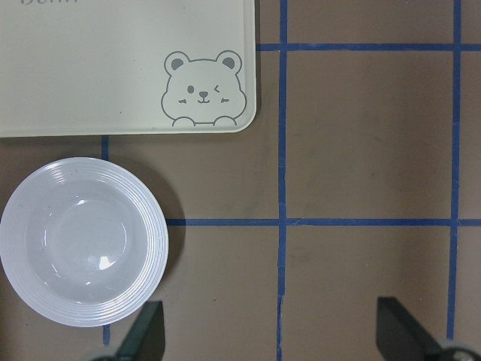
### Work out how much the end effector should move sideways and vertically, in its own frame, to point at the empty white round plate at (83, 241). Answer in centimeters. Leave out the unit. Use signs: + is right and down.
-23.4, 5.6

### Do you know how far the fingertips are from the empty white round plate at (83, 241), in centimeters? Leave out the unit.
40.0

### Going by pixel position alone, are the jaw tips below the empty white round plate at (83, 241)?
yes

